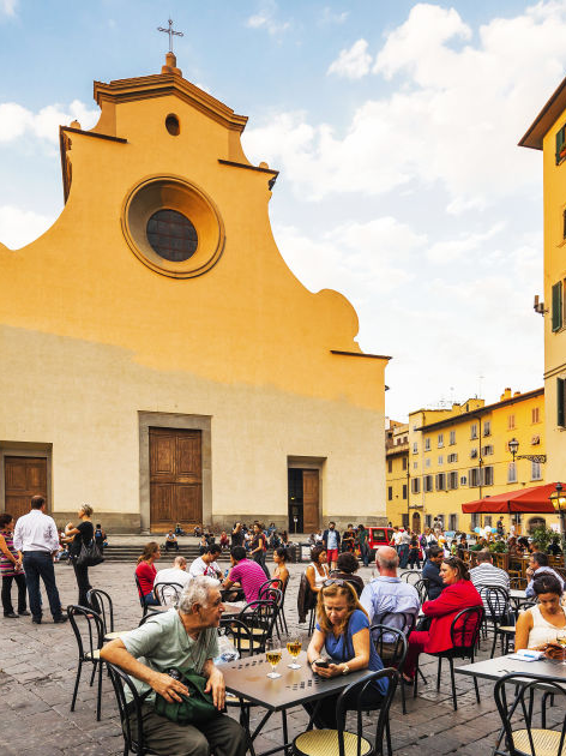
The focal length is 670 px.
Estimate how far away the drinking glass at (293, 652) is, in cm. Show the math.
Edges: (294, 639), (294, 669)
Actual size ~ 18.5 cm
Size in pixels = 669 - 639 = 30 px
Depth = focal length * actual size / size in pixels = 670 * 18.5 / 30 = 413.2 cm
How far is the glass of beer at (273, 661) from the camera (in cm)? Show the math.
Edges: (273, 648), (273, 678)
Actual size ~ 17.6 cm
Size in pixels = 678 - 648 = 30 px
Depth = focal length * actual size / size in pixels = 670 * 17.6 / 30 = 393.1 cm
